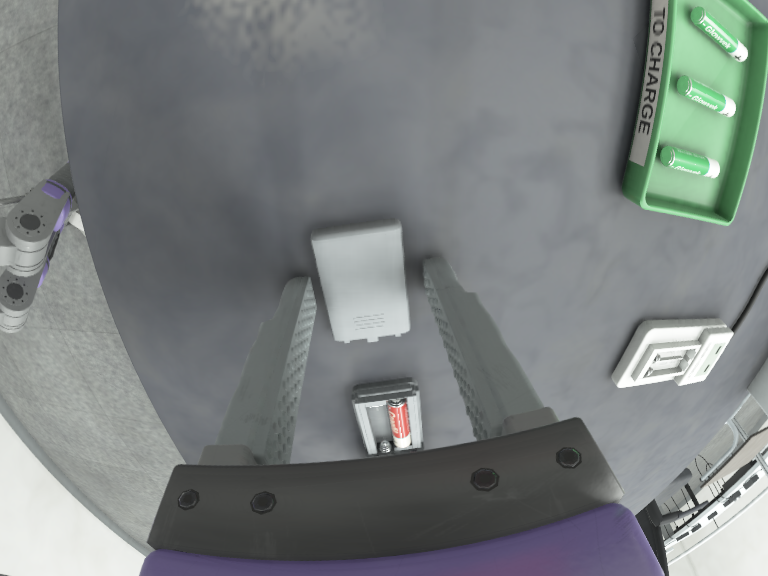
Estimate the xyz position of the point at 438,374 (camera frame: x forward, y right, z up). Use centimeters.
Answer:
(20.5, 3.1, -4.9)

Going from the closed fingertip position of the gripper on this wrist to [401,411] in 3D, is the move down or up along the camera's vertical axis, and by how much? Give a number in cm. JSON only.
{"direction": "down", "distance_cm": 7.1}

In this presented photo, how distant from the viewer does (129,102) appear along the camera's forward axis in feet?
0.371

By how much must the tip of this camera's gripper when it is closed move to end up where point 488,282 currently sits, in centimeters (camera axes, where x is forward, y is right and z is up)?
(0.6, 5.8, 0.1)

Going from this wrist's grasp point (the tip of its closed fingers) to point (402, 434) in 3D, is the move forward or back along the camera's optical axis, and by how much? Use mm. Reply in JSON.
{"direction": "forward", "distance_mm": 41}

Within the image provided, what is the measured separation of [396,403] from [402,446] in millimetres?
41

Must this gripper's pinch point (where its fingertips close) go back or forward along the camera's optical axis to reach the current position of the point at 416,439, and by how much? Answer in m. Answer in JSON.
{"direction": "forward", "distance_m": 0.049}

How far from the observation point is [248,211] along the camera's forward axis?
0.478ft

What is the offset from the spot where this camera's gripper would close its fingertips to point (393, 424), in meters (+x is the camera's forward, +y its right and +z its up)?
(0.038, 0.013, -0.082)

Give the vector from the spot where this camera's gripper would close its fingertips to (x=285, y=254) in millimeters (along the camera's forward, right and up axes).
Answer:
(-10, -36, 13)

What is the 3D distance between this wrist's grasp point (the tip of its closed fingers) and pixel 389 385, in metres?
0.066

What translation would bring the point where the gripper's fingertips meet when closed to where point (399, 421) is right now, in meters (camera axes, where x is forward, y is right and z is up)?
(0.034, 0.016, -0.078)

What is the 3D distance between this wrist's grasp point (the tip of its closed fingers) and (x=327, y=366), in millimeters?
57

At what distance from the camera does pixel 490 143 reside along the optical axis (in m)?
0.138

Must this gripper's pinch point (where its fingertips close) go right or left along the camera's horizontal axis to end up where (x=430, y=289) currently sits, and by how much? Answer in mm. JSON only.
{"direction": "right", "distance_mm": 26}

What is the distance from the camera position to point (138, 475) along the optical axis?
1.551 meters

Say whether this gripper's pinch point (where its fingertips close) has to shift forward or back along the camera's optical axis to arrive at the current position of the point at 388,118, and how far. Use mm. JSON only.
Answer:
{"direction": "back", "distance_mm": 37}

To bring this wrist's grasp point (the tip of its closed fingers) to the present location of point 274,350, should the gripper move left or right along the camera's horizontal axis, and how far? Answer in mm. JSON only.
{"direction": "left", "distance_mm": 27}
